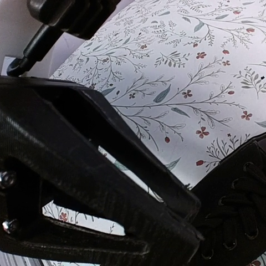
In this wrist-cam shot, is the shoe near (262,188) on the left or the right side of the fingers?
right
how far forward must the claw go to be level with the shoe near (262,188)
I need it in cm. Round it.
2
